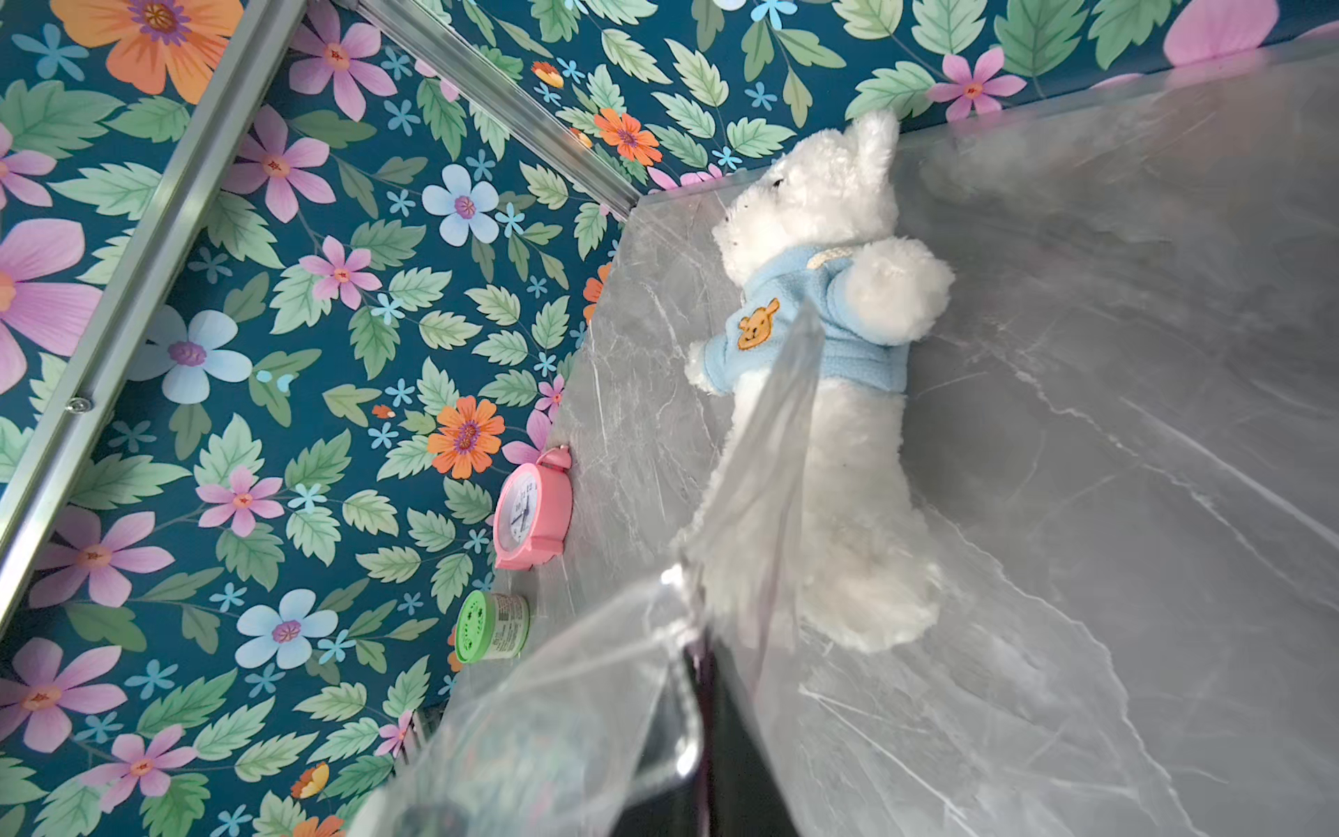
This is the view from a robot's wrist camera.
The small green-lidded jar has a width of 8.3 cm.
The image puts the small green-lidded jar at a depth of 50.3 cm.
